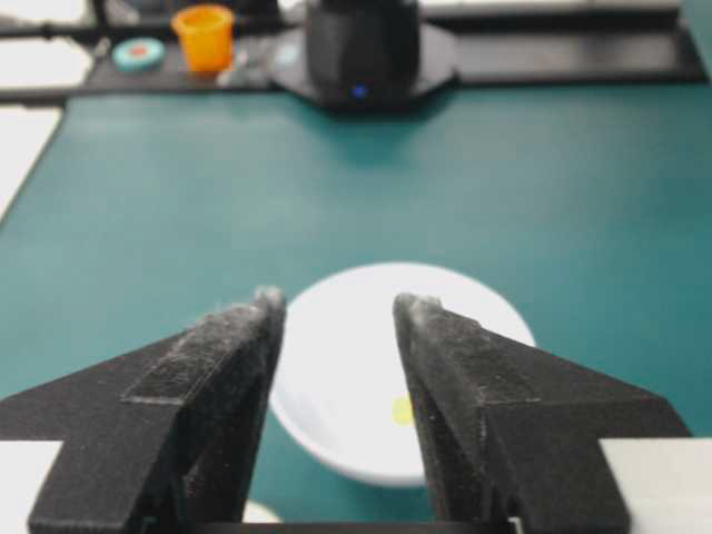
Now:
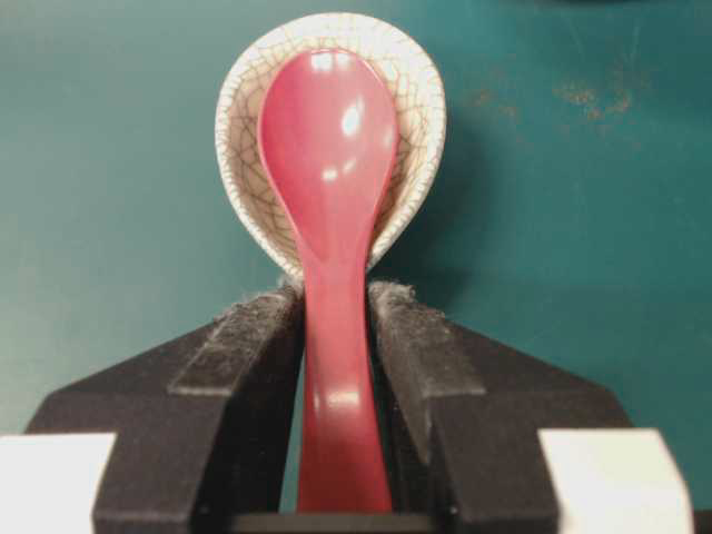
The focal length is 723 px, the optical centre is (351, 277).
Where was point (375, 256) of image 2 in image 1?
out of view
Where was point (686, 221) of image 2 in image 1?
out of view
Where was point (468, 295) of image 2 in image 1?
out of view
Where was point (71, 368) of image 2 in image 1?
out of view
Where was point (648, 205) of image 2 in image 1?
out of view
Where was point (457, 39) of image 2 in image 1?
[316, 498]
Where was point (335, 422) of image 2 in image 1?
out of view
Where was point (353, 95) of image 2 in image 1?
out of view
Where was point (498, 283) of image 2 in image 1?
out of view
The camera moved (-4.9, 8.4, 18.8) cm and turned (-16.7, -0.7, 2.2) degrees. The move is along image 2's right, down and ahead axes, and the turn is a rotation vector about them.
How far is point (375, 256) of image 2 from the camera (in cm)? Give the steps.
Same point in image 1: out of view, so can't triangulate
Estimated depth ≈ 18.3 cm
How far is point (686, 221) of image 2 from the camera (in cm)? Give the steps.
Same point in image 1: out of view, so can't triangulate
Estimated depth ≈ 20.6 cm
